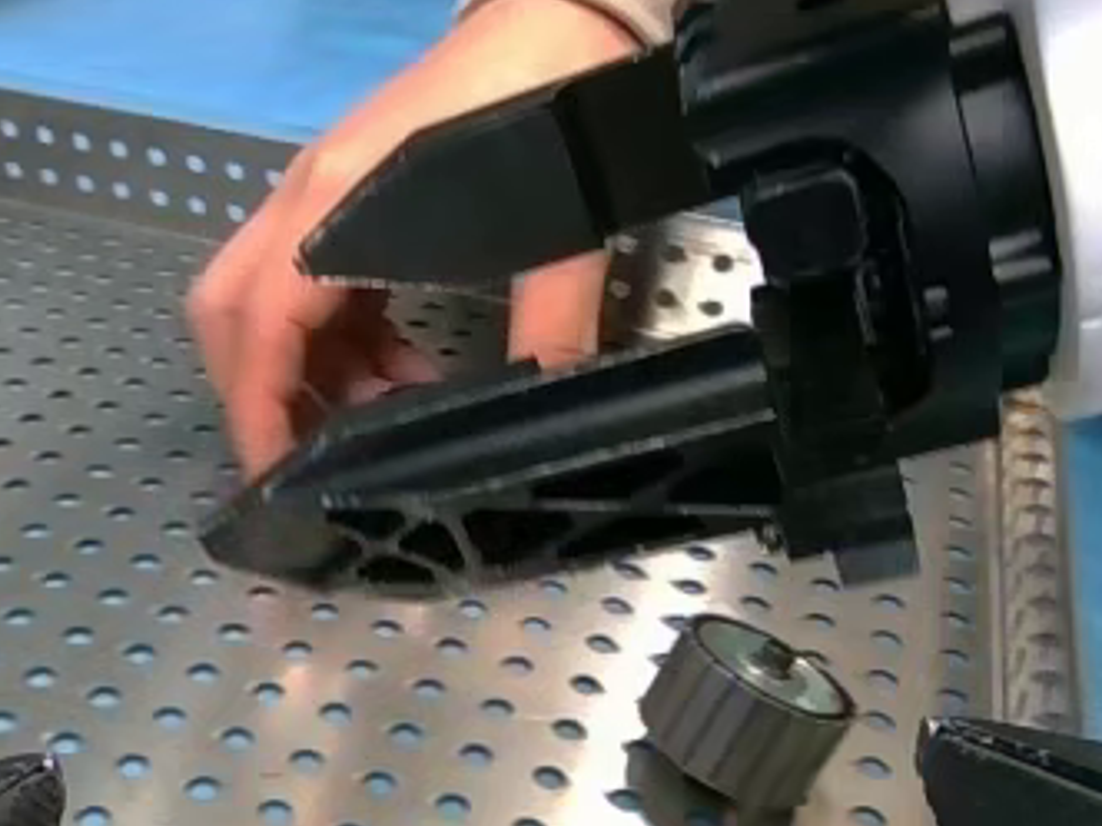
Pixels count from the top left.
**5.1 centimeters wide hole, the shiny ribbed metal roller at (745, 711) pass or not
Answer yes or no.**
yes

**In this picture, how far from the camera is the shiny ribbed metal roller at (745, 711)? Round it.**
It's roughly 23 centimeters from the lens.

